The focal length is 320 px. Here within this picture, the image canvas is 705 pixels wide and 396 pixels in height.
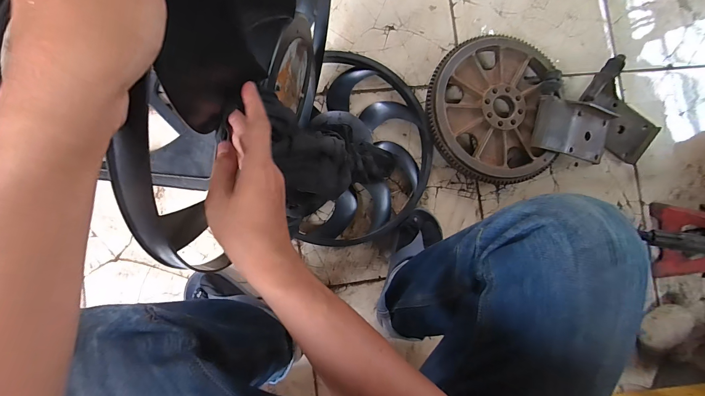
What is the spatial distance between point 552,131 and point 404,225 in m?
0.368

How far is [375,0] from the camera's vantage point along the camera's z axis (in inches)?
27.66

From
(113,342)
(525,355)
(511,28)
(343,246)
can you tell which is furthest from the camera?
(511,28)

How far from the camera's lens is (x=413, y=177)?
2.209 feet

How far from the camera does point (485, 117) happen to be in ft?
2.182

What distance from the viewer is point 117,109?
160 millimetres

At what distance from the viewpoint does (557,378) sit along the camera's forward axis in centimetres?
25.9

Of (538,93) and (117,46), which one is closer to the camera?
(117,46)

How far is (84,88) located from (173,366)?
205mm

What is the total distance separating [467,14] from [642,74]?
0.447 meters

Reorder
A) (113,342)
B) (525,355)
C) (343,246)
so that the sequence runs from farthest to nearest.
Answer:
(343,246) > (525,355) > (113,342)

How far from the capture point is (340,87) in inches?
26.29

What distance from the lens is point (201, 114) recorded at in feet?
0.926

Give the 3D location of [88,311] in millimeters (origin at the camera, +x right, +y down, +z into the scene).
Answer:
(-203, 88, 245)

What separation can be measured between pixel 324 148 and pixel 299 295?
0.780ft

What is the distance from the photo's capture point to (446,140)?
65.0 centimetres

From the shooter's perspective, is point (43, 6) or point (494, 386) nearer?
point (43, 6)

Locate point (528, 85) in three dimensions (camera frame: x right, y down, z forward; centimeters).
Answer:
(38.9, -24.7, 70.1)

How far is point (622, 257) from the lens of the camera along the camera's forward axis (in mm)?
231

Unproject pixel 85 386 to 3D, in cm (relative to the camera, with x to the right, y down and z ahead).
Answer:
(-16.3, 11.5, 19.3)

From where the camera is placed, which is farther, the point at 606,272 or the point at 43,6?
the point at 606,272

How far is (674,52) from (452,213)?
0.675 meters

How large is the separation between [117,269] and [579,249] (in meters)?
0.725
